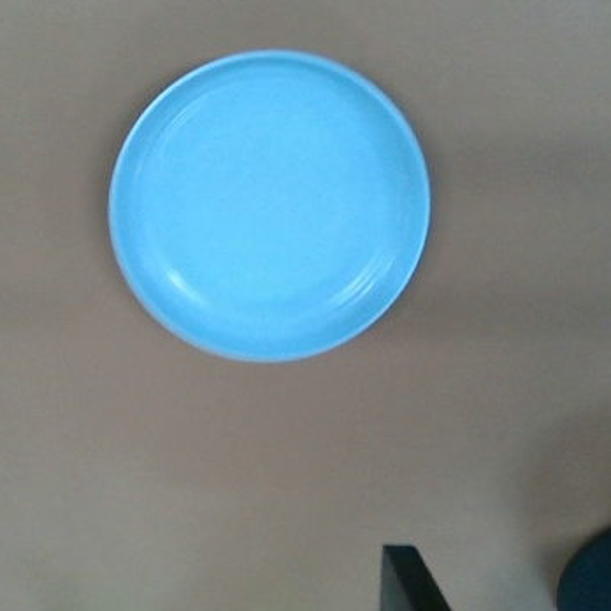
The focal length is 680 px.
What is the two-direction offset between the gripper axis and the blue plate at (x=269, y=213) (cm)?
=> 3.7 cm right / 9.2 cm up.
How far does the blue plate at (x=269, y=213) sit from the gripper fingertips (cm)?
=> Approx. 29.9 cm.
